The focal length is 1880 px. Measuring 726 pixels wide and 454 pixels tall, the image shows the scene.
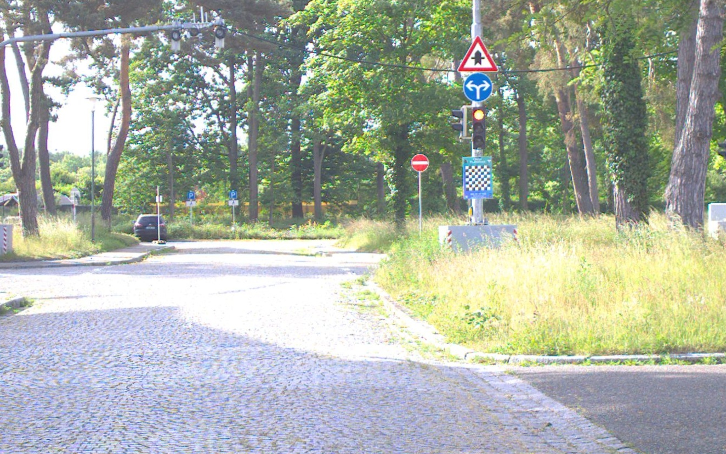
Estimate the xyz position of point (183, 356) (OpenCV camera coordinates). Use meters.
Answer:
(-1.80, 1.29, 18.85)

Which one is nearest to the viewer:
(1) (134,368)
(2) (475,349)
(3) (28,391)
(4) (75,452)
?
(4) (75,452)

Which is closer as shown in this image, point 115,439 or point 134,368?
point 115,439

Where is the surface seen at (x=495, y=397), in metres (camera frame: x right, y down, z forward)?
(1.10, 1.40, 15.58)

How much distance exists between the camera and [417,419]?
1362 centimetres

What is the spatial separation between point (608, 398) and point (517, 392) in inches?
49.3

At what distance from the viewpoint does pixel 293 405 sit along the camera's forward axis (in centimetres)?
1432

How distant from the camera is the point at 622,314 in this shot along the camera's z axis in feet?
65.5

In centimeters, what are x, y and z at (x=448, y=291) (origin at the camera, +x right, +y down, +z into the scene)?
(126, 94, 2789)

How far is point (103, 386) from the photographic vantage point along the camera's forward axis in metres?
15.6

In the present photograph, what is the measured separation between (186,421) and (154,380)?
3263mm

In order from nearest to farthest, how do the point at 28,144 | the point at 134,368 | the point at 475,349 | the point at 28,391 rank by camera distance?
the point at 28,391 → the point at 134,368 → the point at 475,349 → the point at 28,144

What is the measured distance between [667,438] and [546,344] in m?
6.81

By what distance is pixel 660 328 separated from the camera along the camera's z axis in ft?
65.0

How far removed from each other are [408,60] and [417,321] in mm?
40346

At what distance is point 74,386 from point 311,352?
4.20m

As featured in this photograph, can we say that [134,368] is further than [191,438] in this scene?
Yes

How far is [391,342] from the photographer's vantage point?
22.1 metres

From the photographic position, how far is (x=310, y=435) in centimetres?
1247

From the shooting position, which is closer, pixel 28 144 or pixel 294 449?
pixel 294 449

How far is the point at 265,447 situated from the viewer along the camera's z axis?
11685 mm

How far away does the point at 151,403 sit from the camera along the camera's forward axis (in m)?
14.3

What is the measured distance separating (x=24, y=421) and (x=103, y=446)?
163 centimetres
